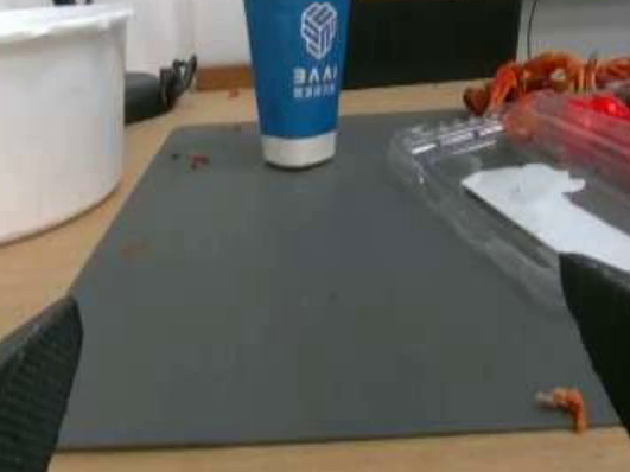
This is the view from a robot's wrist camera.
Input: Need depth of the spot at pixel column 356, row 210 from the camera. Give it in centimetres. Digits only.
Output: 34.3
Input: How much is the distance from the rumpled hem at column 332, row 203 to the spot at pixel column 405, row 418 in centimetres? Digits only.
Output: not in view
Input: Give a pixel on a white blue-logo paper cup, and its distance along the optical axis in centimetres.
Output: column 296, row 38, 38.2 cm
